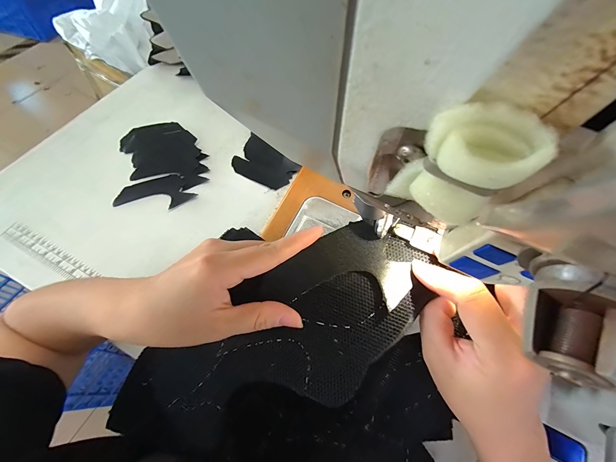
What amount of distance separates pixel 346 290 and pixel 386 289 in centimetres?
2.7

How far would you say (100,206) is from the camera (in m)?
0.428

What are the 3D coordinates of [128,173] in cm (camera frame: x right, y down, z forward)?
(-28.3, -9.1, 45.0)

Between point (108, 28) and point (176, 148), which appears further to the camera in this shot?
point (108, 28)

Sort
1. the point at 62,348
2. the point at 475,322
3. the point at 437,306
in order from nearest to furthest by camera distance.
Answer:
the point at 475,322
the point at 437,306
the point at 62,348

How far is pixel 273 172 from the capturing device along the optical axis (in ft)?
1.524

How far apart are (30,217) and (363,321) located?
0.497 meters

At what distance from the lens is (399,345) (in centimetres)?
20.5

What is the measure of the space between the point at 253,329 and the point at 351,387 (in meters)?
0.074

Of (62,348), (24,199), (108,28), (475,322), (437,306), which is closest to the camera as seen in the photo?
(475,322)

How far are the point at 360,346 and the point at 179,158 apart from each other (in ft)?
1.361

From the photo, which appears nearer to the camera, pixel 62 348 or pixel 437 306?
pixel 437 306

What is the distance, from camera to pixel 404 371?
0.693 feet

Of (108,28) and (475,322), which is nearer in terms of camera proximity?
(475,322)

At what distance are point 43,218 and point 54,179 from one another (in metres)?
0.068

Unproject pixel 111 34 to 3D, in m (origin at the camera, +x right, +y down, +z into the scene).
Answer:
(-0.527, -0.527, 0.764)

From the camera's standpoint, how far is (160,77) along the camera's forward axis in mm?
563

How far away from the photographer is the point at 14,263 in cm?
38.4

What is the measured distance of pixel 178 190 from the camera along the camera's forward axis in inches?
17.30

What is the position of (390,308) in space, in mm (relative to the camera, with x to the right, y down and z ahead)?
(53, 50, 183)

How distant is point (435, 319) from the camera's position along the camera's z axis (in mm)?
186

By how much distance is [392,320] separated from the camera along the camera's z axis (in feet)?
0.621

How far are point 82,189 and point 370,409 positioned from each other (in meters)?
0.494
